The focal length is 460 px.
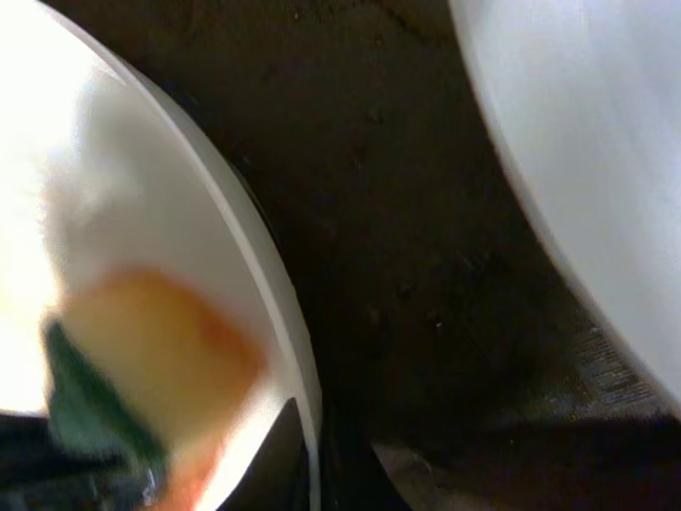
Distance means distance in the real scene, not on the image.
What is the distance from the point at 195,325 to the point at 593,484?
0.083 m

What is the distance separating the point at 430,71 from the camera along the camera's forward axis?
0.261 feet

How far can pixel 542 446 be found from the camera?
0.284 feet

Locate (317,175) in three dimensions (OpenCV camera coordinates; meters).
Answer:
(-0.005, -0.016, 0.091)

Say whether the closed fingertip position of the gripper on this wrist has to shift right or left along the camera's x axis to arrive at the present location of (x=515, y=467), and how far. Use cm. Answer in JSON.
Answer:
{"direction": "right", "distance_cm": 3.9}

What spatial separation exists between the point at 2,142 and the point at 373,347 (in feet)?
0.380

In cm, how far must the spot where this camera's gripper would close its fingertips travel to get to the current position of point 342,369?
1.2

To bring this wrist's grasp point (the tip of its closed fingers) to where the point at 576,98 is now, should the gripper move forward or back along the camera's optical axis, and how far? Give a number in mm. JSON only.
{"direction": "back", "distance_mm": 22}

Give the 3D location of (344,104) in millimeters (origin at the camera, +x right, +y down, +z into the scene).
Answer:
(1, -28, 87)

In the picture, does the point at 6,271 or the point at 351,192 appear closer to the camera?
the point at 351,192

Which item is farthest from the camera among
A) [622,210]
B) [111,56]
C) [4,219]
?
[4,219]

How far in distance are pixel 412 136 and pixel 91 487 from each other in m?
0.097

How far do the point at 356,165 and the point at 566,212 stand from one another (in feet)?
0.121

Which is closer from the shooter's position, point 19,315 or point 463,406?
point 463,406

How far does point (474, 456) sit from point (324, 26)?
0.287 ft

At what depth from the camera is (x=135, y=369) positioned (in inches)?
3.66

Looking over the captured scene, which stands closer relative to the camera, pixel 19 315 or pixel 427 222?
pixel 427 222

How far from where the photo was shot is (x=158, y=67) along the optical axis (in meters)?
0.102

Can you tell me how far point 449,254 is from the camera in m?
0.085

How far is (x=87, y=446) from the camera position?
93mm

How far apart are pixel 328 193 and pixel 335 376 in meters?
0.040

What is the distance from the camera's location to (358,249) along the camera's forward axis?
0.091 meters

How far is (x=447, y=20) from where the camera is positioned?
7.7 centimetres

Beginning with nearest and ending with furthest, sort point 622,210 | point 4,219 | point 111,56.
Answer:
point 622,210 → point 111,56 → point 4,219

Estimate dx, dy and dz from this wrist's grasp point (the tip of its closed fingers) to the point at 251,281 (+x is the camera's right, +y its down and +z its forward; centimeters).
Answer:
(-1.4, -2.9, 0.6)

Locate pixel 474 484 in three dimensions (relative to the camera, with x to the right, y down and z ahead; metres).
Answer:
(0.027, 0.046, 0.093)

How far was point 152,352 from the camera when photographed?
0.310 ft
